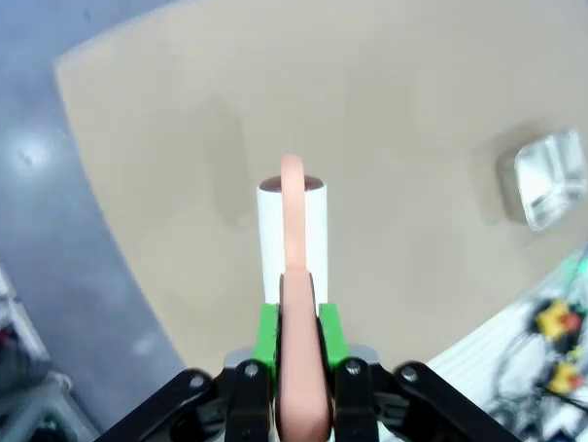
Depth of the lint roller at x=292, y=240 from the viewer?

7.1 inches.

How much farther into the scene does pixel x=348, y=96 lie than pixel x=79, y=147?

Pixel x=348, y=96 is 2.5 inches farther back.

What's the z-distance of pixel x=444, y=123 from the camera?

18.2 inches from the camera.

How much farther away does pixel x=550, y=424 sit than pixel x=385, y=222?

I'd say 10.6 inches.

